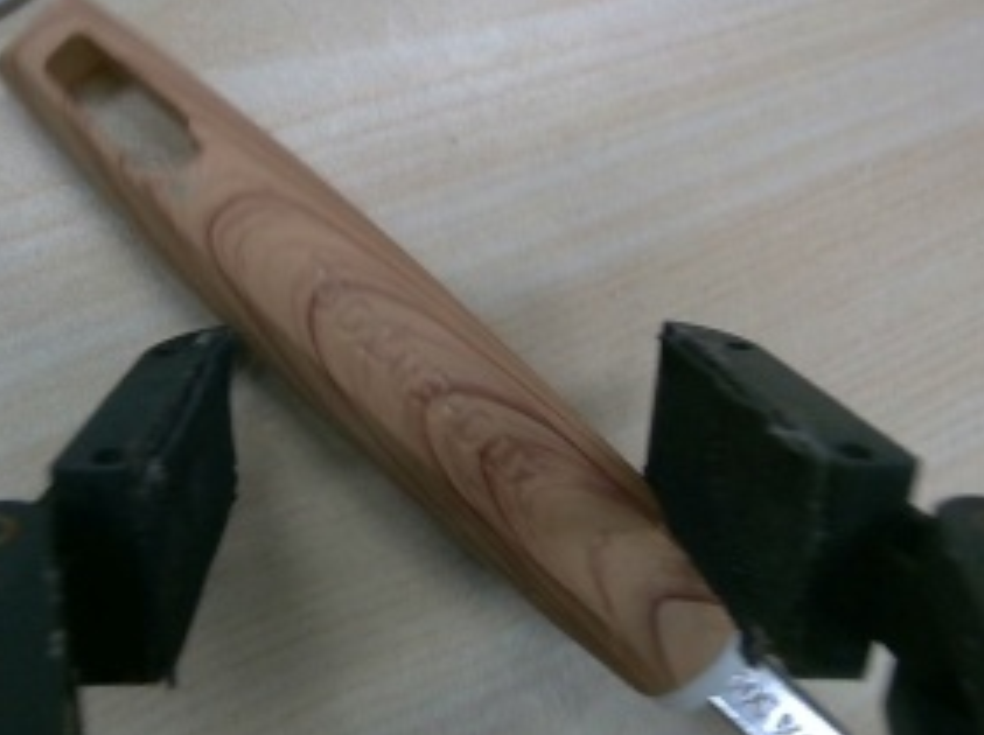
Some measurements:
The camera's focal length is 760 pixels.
(1) will need to grip the whisk handle, how wide is it
Solution: 0.022 m
(2) What length does the whisk handle have?
Solution: 0.120 m
